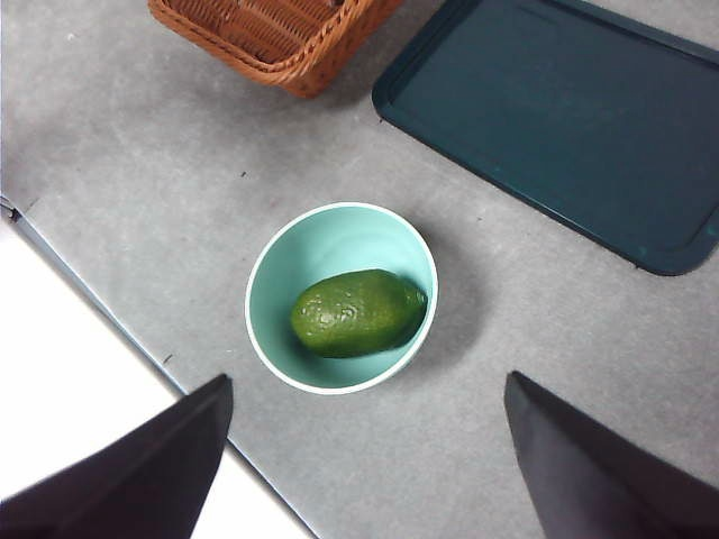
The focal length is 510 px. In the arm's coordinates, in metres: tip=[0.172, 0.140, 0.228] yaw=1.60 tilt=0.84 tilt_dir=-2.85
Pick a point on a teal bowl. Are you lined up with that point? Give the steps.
Teal bowl: pixel (271, 262)
Where the gripper would land if it went straight down: (463, 456)
Error right in the image ≈ -0.107 m
Error up in the image ≈ 0.113 m
Image right, in the arm's axes = (cos(yaw), sin(yaw)) = (cos(1.60), sin(1.60)) = (-0.029, 1.000)
Image up, in the arm's axes = (-sin(yaw), cos(yaw)) = (-1.000, -0.029)
Move = error right * image right + error up * image up = -0.107 * (-0.029, 1.000) + 0.113 * (-1.000, -0.029) = (-0.110, -0.110) m
Goal = tip + move = (0.172, 0.140) + (-0.110, -0.110) = (0.062, 0.030) m
Distance to move = sqrt((-0.110)^2 + (-0.110)^2) = 0.156 m
Lined up (within 0.02 m)? 0.156 >= 0.02, so no
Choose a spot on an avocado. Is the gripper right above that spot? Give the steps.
Avocado: pixel (357, 313)
Where the gripper would land if it went straight down: (463, 456)
Error right in the image ≈ -0.050 m
Error up in the image ≈ 0.075 m
Image right, in the arm's axes = (cos(yaw), sin(yaw)) = (cos(1.60), sin(1.60)) = (-0.029, 1.000)
Image up, in the arm's axes = (-sin(yaw), cos(yaw)) = (-1.000, -0.029)
Move = error right * image right + error up * image up = -0.050 * (-0.029, 1.000) + 0.075 * (-1.000, -0.029) = (-0.074, -0.052) m
Goal = tip + move = (0.172, 0.140) + (-0.074, -0.052) = (0.098, 0.088) m
Distance to move = sqrt((-0.074)^2 + (-0.052)^2) = 0.090 m
Lined up (within 0.02 m)? 0.090 >= 0.02, so no
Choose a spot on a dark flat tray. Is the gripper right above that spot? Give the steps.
Dark flat tray: pixel (562, 112)
Where the gripper would land if it went straight down: (463, 456)
Error right in the image ≈ 0.089 m
Error up in the image ≈ 0.232 m
Image right, in the arm's axes = (cos(yaw), sin(yaw)) = (cos(1.60), sin(1.60)) = (-0.029, 1.000)
Image up, in the arm's axes = (-sin(yaw), cos(yaw)) = (-1.000, -0.029)
Move = error right * image right + error up * image up = 0.089 * (-0.029, 1.000) + 0.232 * (-1.000, -0.029) = (-0.235, 0.082) m
Goal = tip + move = (0.172, 0.140) + (-0.235, 0.082) = (-0.063, 0.222) m
Distance to move = sqrt((-0.235)^2 + 0.082^2) = 0.249 m
Lined up (within 0.02 m)? 0.249 >= 0.02, so no
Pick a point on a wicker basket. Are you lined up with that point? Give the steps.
Wicker basket: pixel (282, 38)
Where the gripper would land if it went straight down: (463, 456)
Error right in the image ≈ -0.132 m
Error up in the image ≈ 0.352 m
Image right, in the arm's axes = (cos(yaw), sin(yaw)) = (cos(1.60), sin(1.60)) = (-0.029, 1.000)
Image up, in the arm's axes = (-sin(yaw), cos(yaw)) = (-1.000, -0.029)
Move = error right * image right + error up * image up = -0.132 * (-0.029, 1.000) + 0.352 * (-1.000, -0.029) = (-0.348, -0.142) m
Goal = tip + move = (0.172, 0.140) + (-0.348, -0.142) = (-0.176, -0.002) m
Distance to move = sqrt((-0.348)^2 + (-0.142)^2) = 0.376 m
Lined up (within 0.02 m)? 0.376 >= 0.02, so no
